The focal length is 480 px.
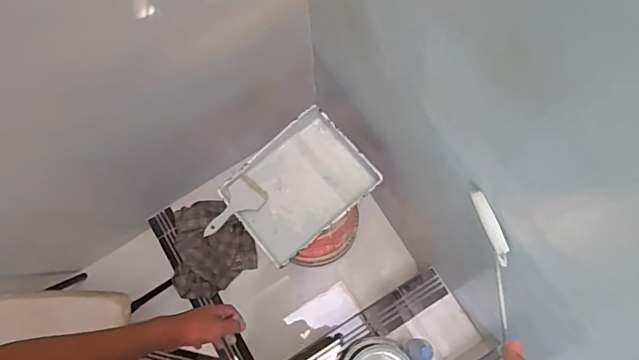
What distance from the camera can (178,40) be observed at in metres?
1.045

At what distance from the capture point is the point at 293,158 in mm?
1360

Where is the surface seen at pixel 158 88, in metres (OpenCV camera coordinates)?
(-0.380, -0.217, 1.145)

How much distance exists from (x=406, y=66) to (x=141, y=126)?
0.695 m

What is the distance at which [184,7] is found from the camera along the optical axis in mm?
982

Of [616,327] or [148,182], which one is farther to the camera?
[148,182]

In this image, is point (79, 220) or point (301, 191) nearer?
point (301, 191)

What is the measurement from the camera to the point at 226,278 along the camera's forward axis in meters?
1.758

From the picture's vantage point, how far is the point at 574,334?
1.181m

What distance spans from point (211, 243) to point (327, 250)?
0.481 meters

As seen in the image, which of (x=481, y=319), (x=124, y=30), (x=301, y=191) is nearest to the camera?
(x=124, y=30)

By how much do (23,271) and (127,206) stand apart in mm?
436

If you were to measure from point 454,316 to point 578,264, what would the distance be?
0.465 meters

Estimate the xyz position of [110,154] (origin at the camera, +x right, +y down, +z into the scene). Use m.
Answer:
(-0.566, -0.070, 1.314)

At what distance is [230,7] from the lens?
3.380ft

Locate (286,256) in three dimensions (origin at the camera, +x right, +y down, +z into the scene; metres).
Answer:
(-0.087, 0.204, 1.287)

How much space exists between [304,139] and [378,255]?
2.527 ft

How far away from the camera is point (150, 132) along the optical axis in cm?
128.1

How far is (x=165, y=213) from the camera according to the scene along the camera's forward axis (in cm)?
184.5

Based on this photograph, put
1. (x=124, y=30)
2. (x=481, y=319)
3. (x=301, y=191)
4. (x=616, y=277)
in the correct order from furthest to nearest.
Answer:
(x=481, y=319)
(x=301, y=191)
(x=616, y=277)
(x=124, y=30)

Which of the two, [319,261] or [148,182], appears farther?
[319,261]

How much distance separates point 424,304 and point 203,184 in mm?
940

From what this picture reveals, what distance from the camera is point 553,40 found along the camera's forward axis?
863 mm
